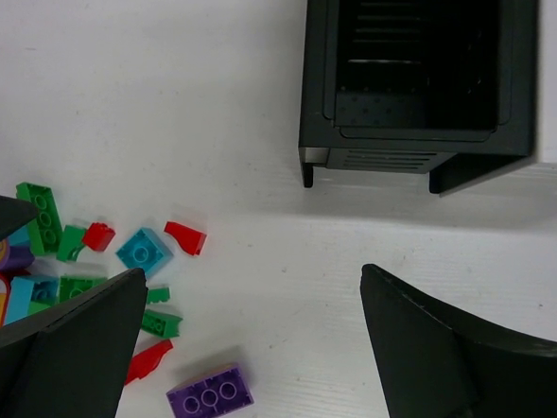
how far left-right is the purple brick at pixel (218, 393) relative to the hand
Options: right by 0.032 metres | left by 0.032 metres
left by 0.032 metres

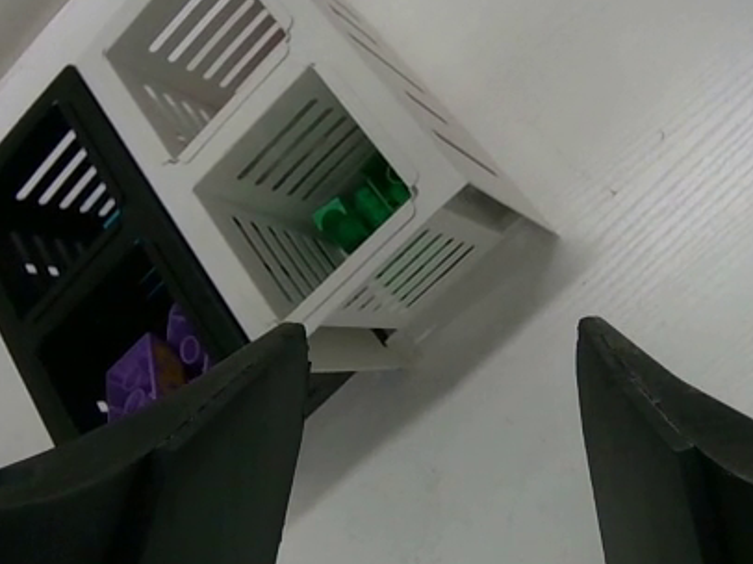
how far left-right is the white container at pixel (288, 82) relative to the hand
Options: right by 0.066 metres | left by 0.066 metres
left by 0.066 metres

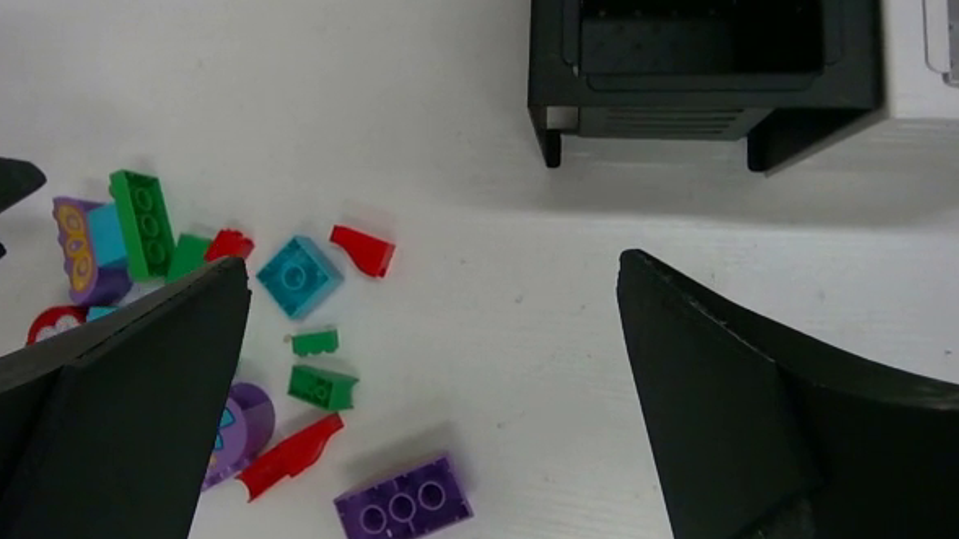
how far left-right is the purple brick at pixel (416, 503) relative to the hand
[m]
Left by 0.013 metres.

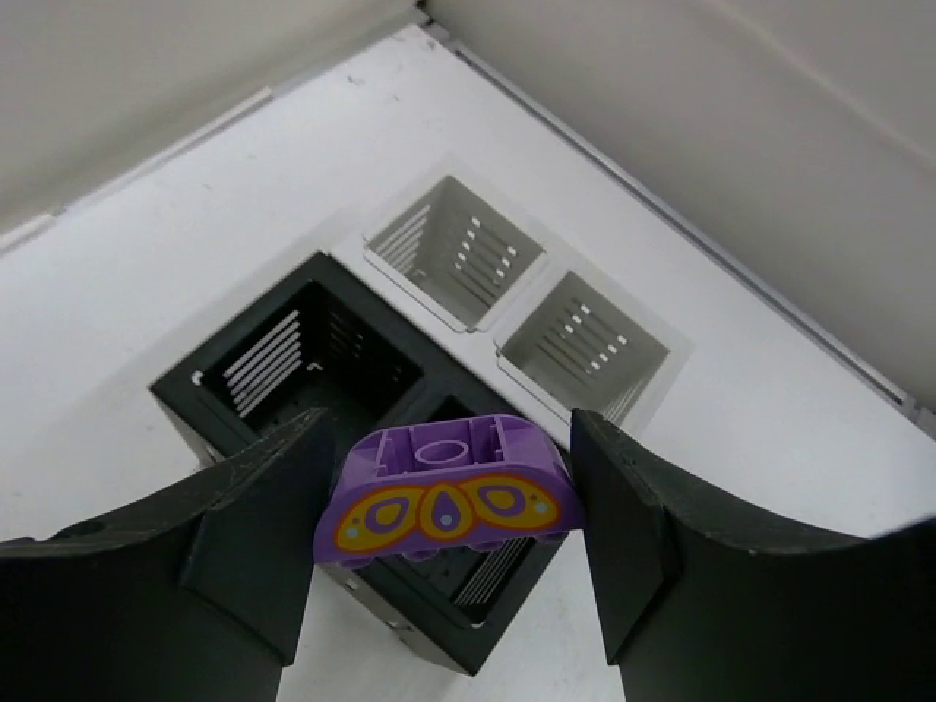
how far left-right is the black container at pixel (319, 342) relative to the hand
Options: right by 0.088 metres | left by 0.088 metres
left by 0.088 metres

